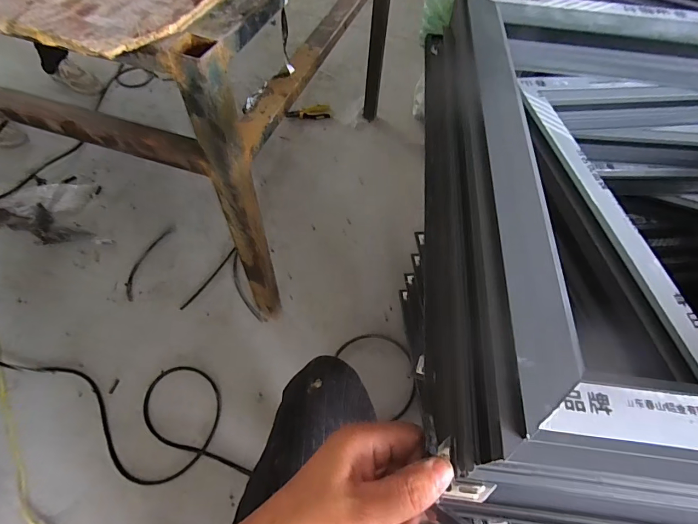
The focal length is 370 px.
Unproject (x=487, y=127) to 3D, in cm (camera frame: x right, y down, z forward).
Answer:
(10.9, -10.5, 29.4)

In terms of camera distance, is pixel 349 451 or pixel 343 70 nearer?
pixel 349 451

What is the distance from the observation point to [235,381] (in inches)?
37.04

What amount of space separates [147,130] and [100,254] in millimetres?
688

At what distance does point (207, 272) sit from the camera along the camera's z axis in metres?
1.121

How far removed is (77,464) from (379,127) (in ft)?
4.555

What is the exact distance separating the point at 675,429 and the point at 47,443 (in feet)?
3.677

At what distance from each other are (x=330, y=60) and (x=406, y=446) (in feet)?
5.734

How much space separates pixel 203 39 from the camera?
468 mm

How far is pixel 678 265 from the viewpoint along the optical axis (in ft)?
3.283

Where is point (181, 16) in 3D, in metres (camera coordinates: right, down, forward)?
(-0.199, -0.291, 0.443)

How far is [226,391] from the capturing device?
0.926 metres

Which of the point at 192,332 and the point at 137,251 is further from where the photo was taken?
the point at 137,251

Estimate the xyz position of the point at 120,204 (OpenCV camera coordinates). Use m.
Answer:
(-0.745, -0.187, 1.221)

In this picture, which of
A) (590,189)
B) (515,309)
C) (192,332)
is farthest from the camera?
(192,332)

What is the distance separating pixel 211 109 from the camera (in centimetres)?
48.0

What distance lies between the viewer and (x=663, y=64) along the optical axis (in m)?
0.472

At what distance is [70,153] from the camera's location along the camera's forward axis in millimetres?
1346

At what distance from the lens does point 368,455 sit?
228 millimetres

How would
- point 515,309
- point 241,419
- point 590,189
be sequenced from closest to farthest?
point 515,309 → point 590,189 → point 241,419

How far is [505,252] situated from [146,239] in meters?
1.180

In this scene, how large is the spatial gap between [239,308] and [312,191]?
0.485 m

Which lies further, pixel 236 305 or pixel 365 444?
pixel 236 305
